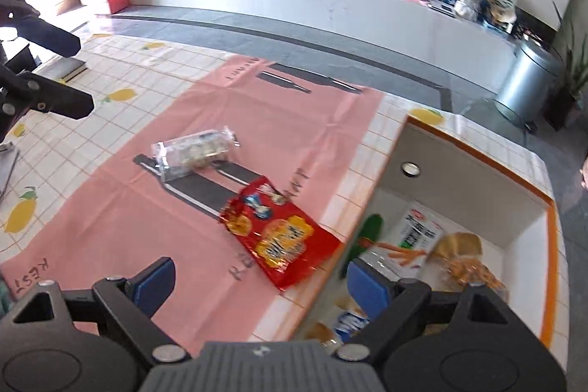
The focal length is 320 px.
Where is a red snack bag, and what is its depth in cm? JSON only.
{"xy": [288, 245], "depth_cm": 31.1}
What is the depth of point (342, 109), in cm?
47.5
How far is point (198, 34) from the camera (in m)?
1.493
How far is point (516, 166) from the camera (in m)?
0.422
